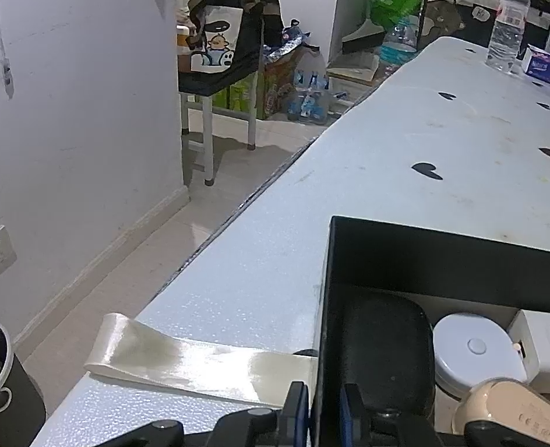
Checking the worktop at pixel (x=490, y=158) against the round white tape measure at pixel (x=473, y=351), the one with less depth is the round white tape measure.
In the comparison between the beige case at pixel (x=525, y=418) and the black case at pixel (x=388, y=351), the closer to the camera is the beige case.
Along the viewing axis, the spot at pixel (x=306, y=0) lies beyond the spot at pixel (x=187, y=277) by 173.8 centimetres.
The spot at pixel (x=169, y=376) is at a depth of 20.2 centimetres.
